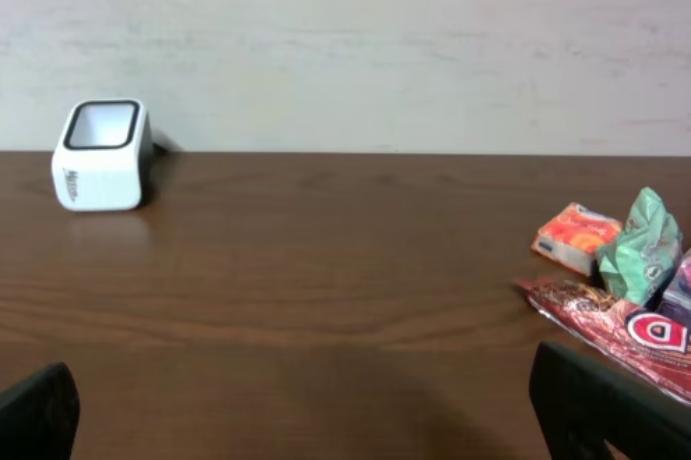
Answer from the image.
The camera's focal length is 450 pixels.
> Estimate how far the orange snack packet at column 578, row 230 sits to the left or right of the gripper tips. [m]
Right by 0.251 m
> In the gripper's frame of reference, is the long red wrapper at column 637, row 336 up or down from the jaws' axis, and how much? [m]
Down by 0.121 m
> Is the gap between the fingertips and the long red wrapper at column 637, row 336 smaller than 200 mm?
Nope
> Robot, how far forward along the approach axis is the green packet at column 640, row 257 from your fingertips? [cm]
~22.5 cm
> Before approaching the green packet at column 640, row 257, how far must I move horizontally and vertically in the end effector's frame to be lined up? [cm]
Right by 25.9 cm / down by 8.7 cm
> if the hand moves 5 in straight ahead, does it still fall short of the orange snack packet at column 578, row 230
Yep
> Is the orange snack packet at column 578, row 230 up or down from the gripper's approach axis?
Down
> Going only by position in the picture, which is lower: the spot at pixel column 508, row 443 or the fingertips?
The spot at pixel column 508, row 443
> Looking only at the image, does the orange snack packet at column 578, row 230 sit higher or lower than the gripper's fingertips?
Higher
